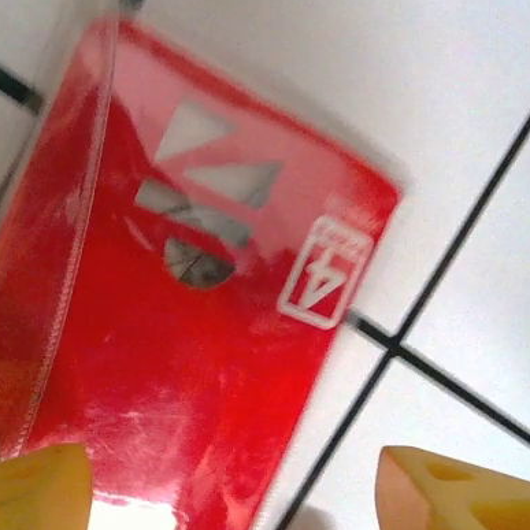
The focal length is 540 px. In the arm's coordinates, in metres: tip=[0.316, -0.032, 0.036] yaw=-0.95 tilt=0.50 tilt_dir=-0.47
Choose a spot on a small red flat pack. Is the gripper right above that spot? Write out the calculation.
Small red flat pack: at (171, 340)
Going straight down, the gripper lands at: (185, 416)
Error right in the picture ≈ -0.002 m
Error up in the picture ≈ 0.018 m
Picture right, in the arm's axes = (cos(yaw), sin(yaw)) = (cos(-0.95), sin(-0.95)) = (0.582, -0.813)
Picture up, in the arm's axes = (-sin(yaw), cos(yaw)) = (0.813, 0.582)
Move = error right * picture right + error up * picture up = -0.002 * (0.582, -0.813) + 0.018 * (0.813, 0.582) = (0.013, 0.012) m
Target = tip + move = (0.316, -0.032) + (0.013, 0.012) = (0.329, -0.020) m
Length of the move = sqrt(0.013^2 + 0.012^2) = 0.018 m
Lined up (within 0.02 m)? 0.018 < 0.02, so yes
